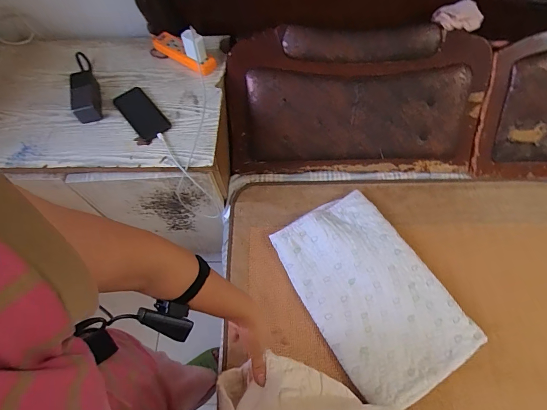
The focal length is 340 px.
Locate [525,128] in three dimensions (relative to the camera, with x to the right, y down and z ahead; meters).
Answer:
(0.718, -0.219, 0.965)

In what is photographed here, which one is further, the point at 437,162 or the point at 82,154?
the point at 437,162

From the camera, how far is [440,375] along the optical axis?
76.6cm

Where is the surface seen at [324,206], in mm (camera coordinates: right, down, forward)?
(145, 4, 954)

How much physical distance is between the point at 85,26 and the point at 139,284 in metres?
1.008

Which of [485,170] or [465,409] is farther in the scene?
[485,170]

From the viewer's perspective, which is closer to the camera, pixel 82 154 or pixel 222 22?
pixel 82 154

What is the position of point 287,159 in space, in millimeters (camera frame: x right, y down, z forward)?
(42, -137, 1017)

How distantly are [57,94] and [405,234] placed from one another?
39.99 inches

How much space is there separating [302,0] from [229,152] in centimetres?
50.8

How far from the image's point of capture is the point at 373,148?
1000mm

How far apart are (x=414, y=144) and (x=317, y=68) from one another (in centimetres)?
36.1

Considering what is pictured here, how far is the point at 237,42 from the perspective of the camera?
89.7 cm

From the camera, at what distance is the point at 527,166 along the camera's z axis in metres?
1.001

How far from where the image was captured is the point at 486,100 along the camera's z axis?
946mm

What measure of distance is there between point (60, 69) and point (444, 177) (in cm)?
112.4

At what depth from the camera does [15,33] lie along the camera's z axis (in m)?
1.022

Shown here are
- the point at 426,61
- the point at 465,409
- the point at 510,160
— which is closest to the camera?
the point at 465,409

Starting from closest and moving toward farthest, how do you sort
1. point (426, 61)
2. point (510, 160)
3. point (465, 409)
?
point (465, 409)
point (426, 61)
point (510, 160)

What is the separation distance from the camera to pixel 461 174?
1.021 meters

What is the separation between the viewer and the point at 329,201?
0.965 meters

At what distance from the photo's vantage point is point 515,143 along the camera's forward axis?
982 mm

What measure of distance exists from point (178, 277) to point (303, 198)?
1.920 feet
